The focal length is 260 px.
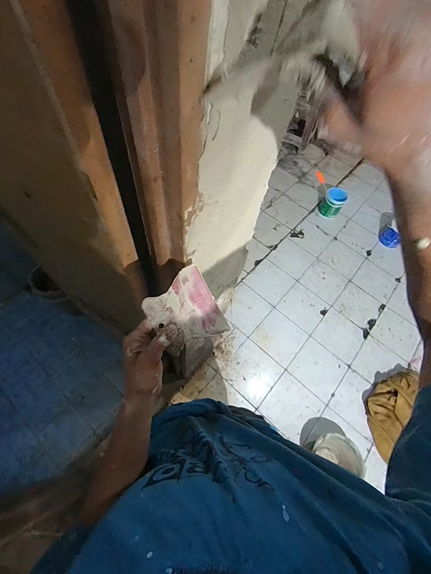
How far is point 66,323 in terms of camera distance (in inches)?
58.87

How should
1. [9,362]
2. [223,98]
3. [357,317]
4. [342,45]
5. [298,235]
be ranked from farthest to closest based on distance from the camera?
[298,235]
[357,317]
[9,362]
[223,98]
[342,45]

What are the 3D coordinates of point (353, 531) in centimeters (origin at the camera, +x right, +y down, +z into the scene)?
(10.8, 19.1, 20.0)

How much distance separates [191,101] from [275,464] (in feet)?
1.302

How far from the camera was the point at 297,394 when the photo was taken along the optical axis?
1505 mm

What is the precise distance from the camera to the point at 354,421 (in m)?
1.420

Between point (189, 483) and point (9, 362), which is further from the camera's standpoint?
point (9, 362)

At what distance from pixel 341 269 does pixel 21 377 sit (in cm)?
220.5

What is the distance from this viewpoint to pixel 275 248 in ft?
6.809

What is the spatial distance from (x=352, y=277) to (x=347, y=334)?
0.466 meters

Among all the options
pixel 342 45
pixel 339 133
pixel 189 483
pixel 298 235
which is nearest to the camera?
pixel 342 45

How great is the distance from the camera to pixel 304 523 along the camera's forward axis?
8.35 inches

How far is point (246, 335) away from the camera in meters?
1.647

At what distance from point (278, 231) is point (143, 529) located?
211.8 cm

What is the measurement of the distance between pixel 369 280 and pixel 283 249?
671mm

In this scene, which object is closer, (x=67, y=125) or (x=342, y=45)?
(x=342, y=45)

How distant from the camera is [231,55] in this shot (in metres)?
0.220

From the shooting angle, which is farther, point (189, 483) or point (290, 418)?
point (290, 418)

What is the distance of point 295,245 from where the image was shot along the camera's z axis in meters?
2.100

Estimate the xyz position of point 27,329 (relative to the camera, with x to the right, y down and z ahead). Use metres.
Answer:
(-1.088, 0.246, 1.482)

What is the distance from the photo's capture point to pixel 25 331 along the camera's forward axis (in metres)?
1.480

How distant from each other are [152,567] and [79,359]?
148.4cm

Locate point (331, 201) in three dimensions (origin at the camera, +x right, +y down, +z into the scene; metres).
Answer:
(0.963, -0.712, 2.125)
